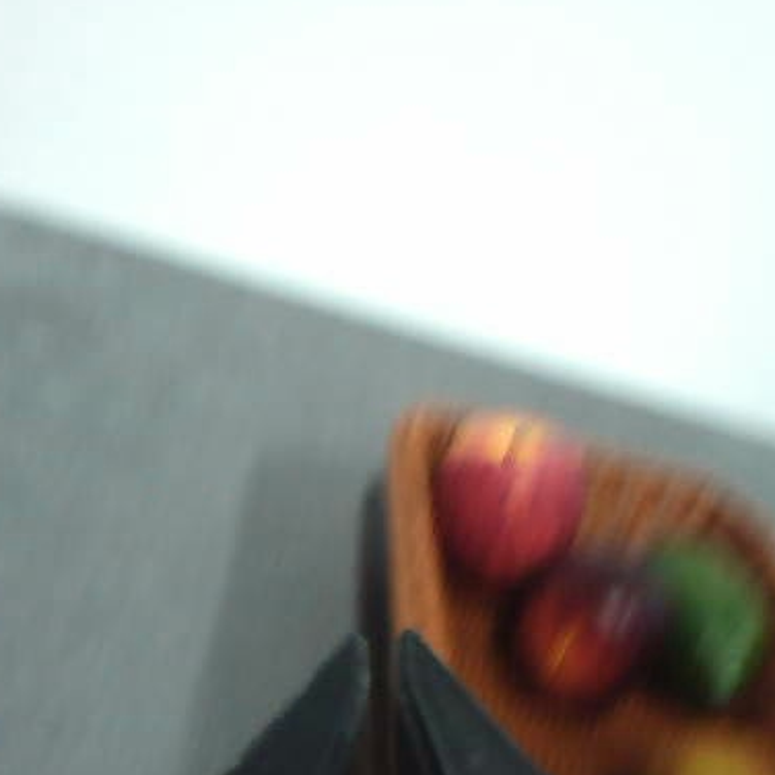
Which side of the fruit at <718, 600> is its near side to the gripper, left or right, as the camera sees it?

Left.

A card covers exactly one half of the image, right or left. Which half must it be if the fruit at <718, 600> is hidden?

Right.

